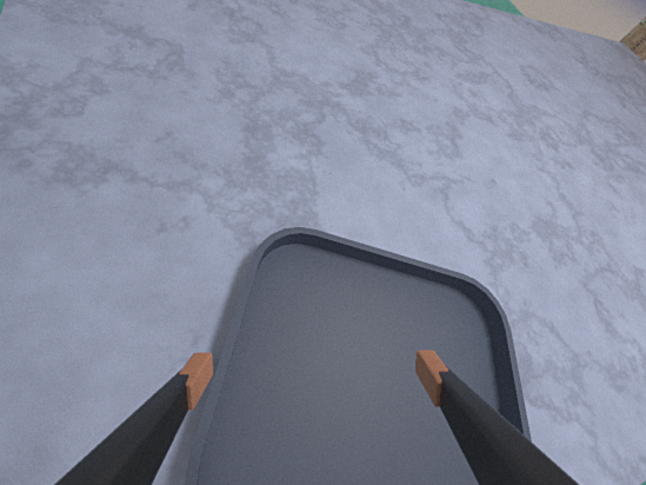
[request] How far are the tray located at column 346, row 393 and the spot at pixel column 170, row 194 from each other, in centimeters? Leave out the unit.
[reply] 24.9
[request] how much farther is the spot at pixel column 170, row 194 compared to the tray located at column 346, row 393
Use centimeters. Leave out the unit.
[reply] 4.6
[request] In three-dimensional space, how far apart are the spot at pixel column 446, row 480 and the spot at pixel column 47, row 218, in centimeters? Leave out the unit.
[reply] 39.5
